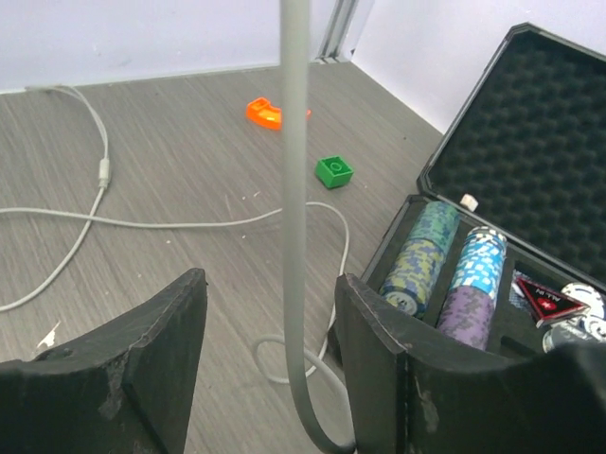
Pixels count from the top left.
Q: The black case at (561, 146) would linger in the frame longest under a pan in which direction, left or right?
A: right
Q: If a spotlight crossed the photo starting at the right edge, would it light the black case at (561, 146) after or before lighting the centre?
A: before
